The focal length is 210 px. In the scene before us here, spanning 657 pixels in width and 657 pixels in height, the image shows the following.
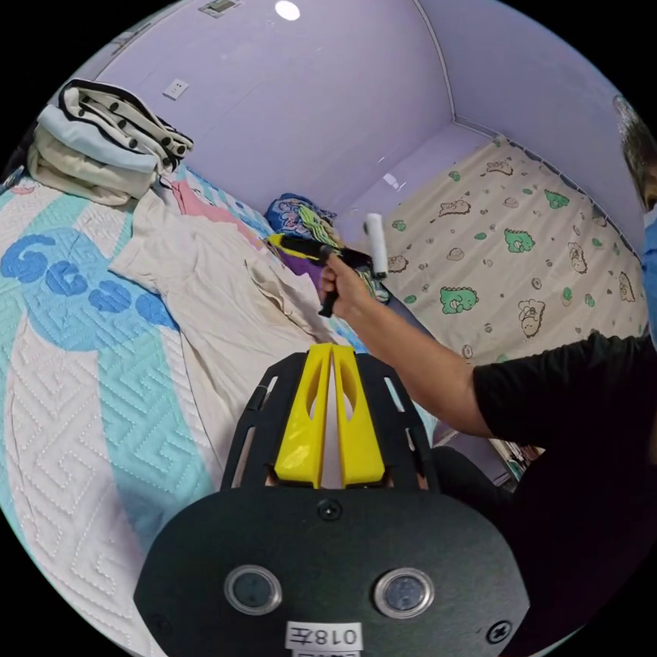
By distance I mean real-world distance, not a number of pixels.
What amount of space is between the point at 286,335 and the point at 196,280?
203 millimetres

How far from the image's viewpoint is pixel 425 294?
4.905 feet

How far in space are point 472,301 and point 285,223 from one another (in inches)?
58.22

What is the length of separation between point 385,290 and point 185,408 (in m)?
1.703

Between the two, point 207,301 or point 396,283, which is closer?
point 207,301

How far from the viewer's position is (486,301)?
1292mm

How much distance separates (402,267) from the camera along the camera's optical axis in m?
1.640

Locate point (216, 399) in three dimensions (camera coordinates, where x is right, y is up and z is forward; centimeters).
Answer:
(-12.3, -7.5, 20.7)

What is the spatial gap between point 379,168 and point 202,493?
2532 mm

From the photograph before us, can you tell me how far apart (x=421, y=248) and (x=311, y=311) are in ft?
4.508

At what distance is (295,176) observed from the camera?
1548 millimetres

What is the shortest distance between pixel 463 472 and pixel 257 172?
6.864ft

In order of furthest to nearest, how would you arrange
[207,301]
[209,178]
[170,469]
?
[209,178], [207,301], [170,469]

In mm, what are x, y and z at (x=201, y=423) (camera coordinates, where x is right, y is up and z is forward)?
(-122, -88, 170)

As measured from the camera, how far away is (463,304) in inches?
53.85

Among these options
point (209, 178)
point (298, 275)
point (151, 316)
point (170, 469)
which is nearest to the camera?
point (170, 469)

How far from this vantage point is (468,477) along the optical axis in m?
0.456

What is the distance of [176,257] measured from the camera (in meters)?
0.321

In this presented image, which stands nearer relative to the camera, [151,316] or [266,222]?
[151,316]

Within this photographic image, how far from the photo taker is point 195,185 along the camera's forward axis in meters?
0.870

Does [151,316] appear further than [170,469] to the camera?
Yes

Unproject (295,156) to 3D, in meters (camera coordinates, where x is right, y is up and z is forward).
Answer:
(-0.271, 1.388, 1.401)

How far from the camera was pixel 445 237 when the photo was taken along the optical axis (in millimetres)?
1481
